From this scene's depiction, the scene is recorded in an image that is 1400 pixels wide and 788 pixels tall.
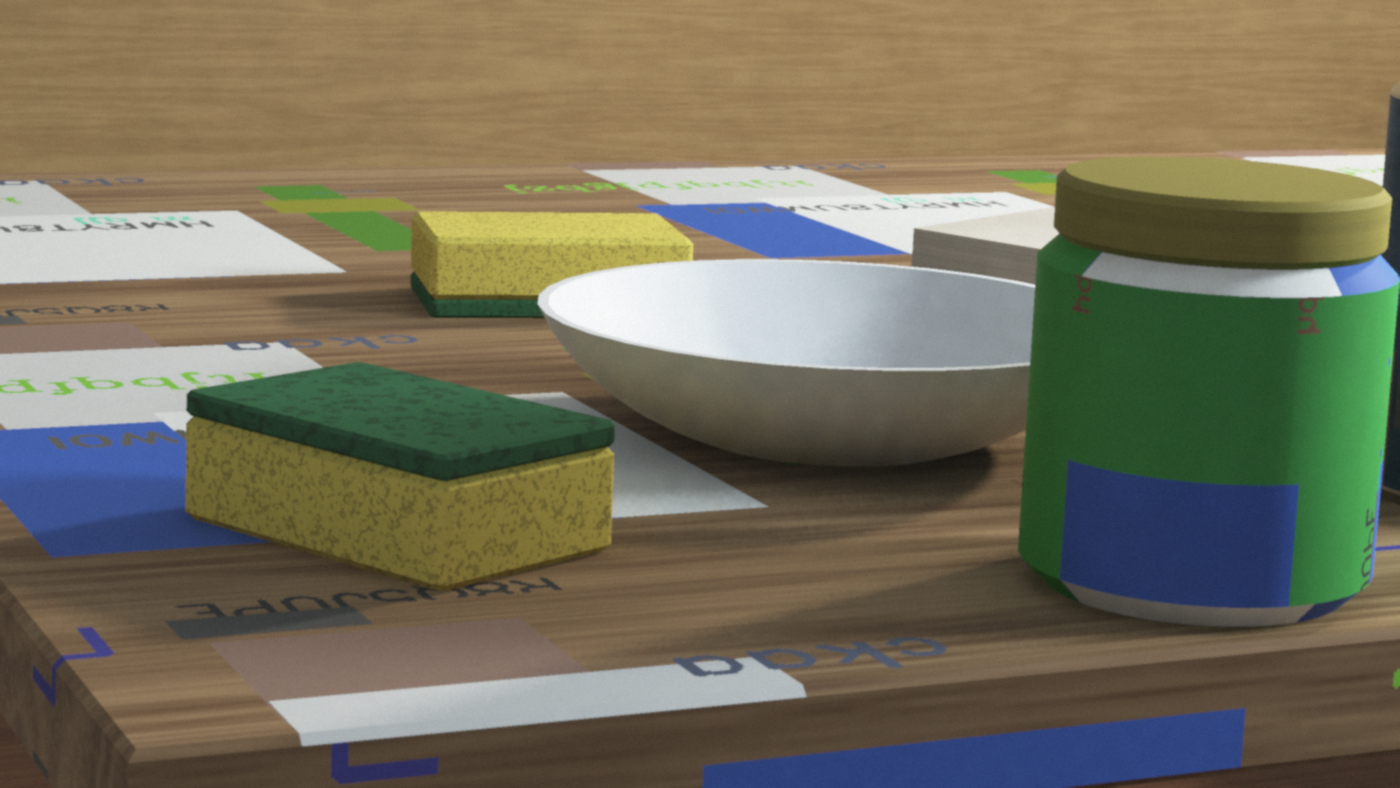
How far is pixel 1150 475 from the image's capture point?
676 mm

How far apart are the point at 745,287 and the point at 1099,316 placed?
25.5 cm

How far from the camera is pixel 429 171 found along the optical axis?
133.7cm

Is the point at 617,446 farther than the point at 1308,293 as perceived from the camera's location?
Yes

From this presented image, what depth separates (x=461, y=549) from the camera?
0.686 meters

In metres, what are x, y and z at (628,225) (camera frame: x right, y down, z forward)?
(-0.024, -0.057, 1.039)

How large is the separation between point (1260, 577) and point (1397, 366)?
140 mm

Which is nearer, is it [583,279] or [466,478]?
[466,478]

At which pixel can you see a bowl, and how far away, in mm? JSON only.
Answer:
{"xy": [808, 332], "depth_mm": 917}

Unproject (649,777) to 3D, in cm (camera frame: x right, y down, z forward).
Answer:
(-1.0, 7.7, 61.7)

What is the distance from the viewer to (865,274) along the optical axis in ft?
3.037

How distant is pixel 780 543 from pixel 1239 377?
128 mm

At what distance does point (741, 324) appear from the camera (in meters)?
0.914

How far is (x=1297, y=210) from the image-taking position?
66.5 centimetres

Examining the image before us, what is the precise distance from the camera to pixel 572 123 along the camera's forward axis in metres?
3.566

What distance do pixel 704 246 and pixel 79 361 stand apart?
0.320 metres

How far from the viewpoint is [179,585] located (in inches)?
26.86

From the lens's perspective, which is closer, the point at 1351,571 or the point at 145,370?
the point at 1351,571

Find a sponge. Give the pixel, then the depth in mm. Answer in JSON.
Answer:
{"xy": [400, 473], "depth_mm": 688}
